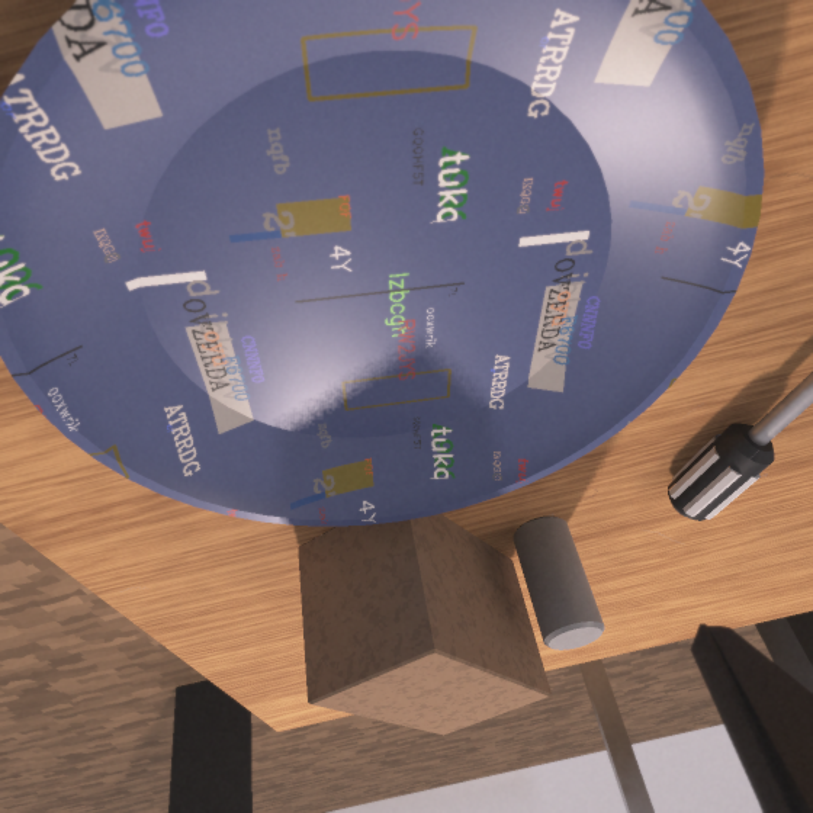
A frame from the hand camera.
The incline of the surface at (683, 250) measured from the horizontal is 29°.
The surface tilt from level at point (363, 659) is 90°.
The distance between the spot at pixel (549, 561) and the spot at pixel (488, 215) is 0.15 m.
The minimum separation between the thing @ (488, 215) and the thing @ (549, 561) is 0.05 m.
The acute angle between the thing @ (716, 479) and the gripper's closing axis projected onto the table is 72°.
